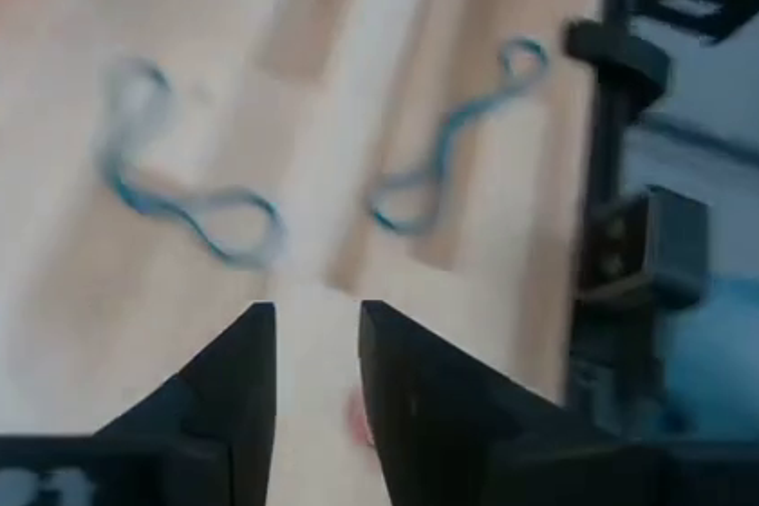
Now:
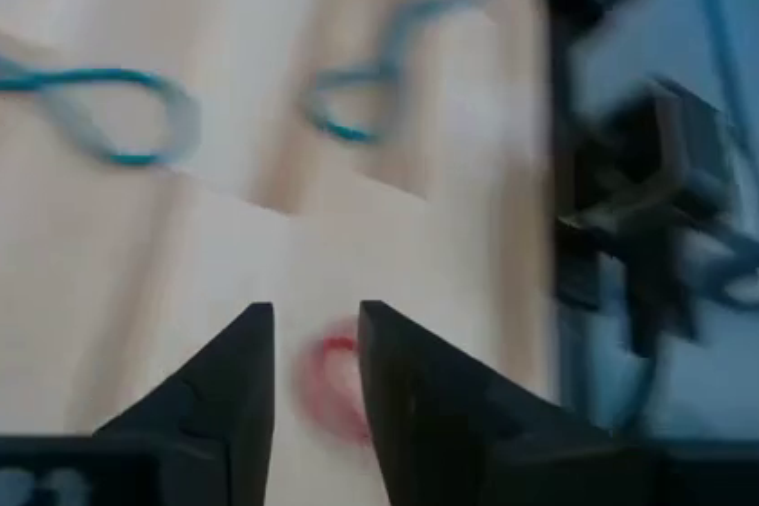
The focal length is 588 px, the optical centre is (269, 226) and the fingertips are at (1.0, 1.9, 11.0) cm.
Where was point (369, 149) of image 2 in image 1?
[417, 236]
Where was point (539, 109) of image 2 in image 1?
[577, 189]
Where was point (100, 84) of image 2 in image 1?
[219, 201]
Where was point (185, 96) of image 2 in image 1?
[277, 206]
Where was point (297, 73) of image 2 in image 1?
[364, 178]
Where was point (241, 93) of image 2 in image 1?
[319, 199]
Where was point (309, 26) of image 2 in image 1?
[376, 137]
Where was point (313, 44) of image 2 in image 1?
[378, 152]
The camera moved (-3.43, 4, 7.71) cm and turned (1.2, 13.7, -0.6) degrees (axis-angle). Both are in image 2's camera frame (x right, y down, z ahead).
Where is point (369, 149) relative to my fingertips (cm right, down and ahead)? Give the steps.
Same point in image 1: (417, 236)
Lens distortion: small
With the camera's turn undone = (417, 236) rotated by (-1.2, -13.7, 0.6) degrees = (273, 249)
Parallax in y = 249 - 149 = 100 px
Pixels from centre = 249 - 226 = 23 px
Depth = (focal length * move down - pixels from centre * move ahead) / parallax = (588 * 4 - 23 * 7.71) / 100 = (2352 - 177.33) / 100 = 2174.67 / 100 = 21.7 cm
Right of the camera = (x - centre x) * depth / focal length = (369 - 269) * 21.7 / 588 = 3.7 cm
Down from the camera = (y - centre y) * depth / focal length = (149 - 226) * 21.7 / 588 = -2.8 cm
From the fingertips = (right, down, depth) - fingertips = (3.7, -2.8, 21.7) - (1.0, 1.9, 11.0) = (2.7, -4.7, 10.7) cm
Between the fingers? no
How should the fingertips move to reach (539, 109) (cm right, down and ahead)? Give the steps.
Same point in image 1: (577, 189)
Lens distortion: small
With the camera's turn undone = (577, 189) rotated by (-1.2, -13.7, 0.6) degrees = (415, 206)
Parallax in x = 415 - 539 = -124 px
Pixels from centre = 415 - 269 = 146 px
Depth = (focal length * move right - pixels from centre * move ahead) / parallax = (588 * (-3.43) - 146 * 7.71) / (-124) = (-2016.84 - 1125.66) / (-124) = -3142.5 / (-124) = 25.3 cm
Right of the camera = (x - centre x) * depth / focal length = (539 - 269) * 25.3 / 588 = 11.6 cm
Down from the camera = (y - centre y) * depth / focal length = (109 - 226) * 25.3 / 588 = -5.0 cm
From the fingertips = (right, down, depth) - fingertips = (11.6, -5.0, 25.3) - (1.0, 1.9, 11.0) = (10.6, -6.9, 14.3) cm
Between the fingers? no
